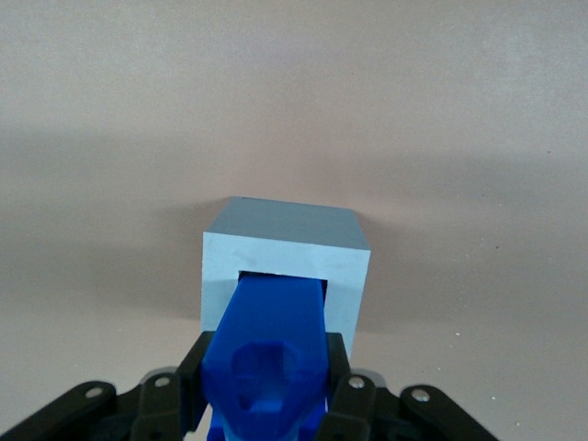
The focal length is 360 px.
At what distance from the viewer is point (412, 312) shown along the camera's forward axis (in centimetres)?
29.2

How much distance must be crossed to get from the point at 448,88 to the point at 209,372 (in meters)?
0.227

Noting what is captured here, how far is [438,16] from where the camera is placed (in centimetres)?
22.5

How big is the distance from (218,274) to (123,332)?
0.532 feet

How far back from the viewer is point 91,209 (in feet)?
0.871

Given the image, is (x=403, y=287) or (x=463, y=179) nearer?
(x=463, y=179)

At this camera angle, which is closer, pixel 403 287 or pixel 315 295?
pixel 315 295

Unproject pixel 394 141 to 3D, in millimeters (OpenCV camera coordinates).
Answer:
(68, -56, 249)

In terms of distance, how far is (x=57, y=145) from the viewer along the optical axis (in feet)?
0.822

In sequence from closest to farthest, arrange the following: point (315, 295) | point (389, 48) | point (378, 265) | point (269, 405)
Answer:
point (269, 405)
point (315, 295)
point (389, 48)
point (378, 265)

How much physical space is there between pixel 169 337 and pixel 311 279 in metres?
0.172

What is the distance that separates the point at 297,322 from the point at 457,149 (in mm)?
177

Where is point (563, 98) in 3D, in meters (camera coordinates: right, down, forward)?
(0.182, -0.084, 0.240)

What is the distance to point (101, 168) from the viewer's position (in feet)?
0.839

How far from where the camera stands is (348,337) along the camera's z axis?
0.208 m

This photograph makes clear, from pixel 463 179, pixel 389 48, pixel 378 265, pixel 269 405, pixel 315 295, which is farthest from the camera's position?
pixel 378 265

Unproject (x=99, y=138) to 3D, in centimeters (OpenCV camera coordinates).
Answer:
(-14.1, -5.9, 24.9)

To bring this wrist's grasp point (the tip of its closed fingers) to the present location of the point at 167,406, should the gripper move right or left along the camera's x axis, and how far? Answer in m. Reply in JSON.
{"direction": "left", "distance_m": 0.025}

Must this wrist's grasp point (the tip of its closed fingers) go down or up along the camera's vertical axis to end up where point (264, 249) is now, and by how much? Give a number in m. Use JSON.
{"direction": "up", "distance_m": 0.038}

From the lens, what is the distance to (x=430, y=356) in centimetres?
30.6

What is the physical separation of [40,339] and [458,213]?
361 mm

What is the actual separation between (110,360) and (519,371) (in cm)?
36.2

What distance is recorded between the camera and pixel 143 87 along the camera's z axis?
0.238 meters

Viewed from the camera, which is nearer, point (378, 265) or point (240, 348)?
point (240, 348)

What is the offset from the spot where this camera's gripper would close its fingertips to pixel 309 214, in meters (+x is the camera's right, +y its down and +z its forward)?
(0.017, -0.058, 0.087)

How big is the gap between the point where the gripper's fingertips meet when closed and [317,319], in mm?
21

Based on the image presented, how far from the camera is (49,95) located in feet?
0.787
